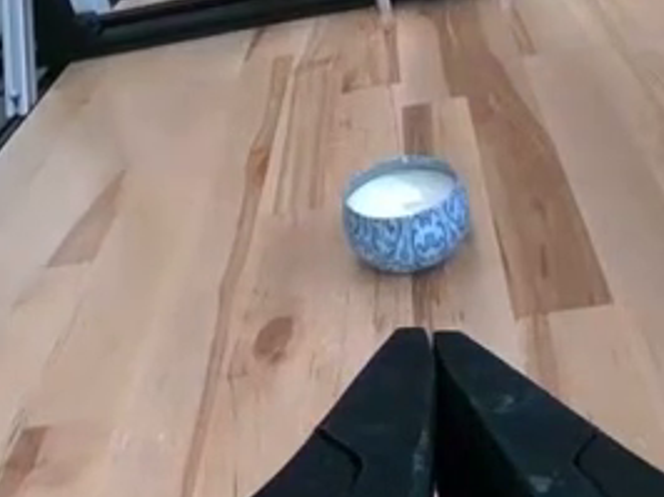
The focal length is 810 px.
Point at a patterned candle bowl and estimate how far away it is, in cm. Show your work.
Position in the image: (408, 208)
Endpoints: (343, 214), (468, 214)
Apparent size = 468 - 343 = 125 px
Real size ≈ 6.1 cm
Distance = focal length · real size / apparent size = 810 · 6.1 / 125 = 39.5 cm
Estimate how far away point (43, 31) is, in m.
0.760
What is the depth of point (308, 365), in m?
0.358
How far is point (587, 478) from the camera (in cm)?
6.5
